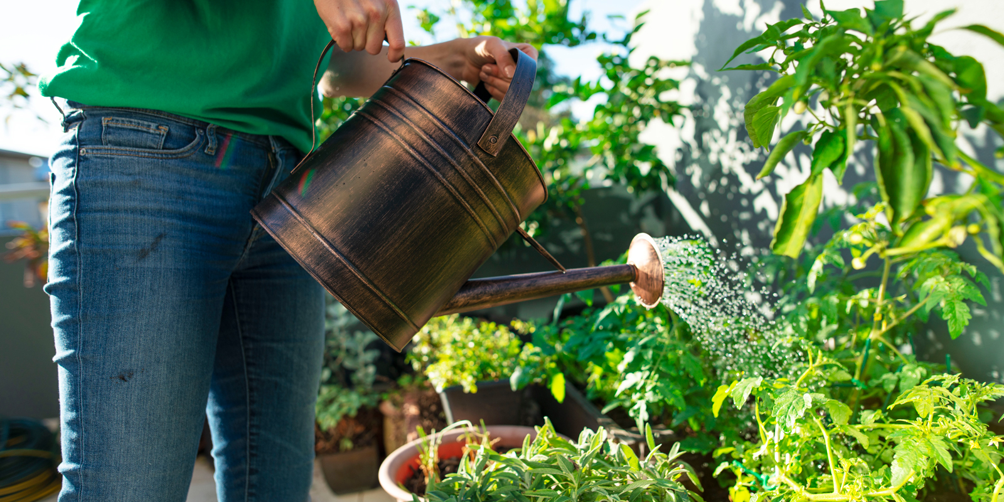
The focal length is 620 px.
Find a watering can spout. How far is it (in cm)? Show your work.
Pixel: (566, 282)
Endpoints: (440, 309), (661, 266)
Size in the image = √((661 - 440)² + (309 - 266)²) = 225 px
Actual size ≈ 23.5 cm
Distance = focal length × actual size / size in the image = 620 × 23.5 / 225 = 64.8 cm
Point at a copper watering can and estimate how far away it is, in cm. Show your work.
Pixel: (429, 207)
Endpoints: (275, 189), (652, 240)
Size in the image = √((652 - 275)² + (240 - 189)²) = 380 px
Actual size ≈ 34.7 cm
Distance = focal length × actual size / size in the image = 620 × 34.7 / 380 = 56.6 cm
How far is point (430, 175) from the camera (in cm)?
56.4
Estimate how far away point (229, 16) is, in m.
0.65
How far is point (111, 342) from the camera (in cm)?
55.8
